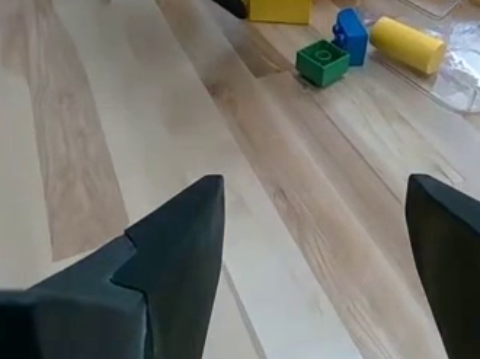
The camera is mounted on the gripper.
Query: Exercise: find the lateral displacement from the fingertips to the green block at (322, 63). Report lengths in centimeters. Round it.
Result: Right by 3 cm
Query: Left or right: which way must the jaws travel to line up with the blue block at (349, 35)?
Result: Right
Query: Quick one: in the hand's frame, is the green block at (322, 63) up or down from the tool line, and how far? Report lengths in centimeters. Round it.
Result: Down by 4 cm
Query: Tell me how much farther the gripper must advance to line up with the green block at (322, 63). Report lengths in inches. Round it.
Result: 12 in
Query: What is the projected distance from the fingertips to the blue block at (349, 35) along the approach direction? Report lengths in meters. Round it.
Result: 0.31 m
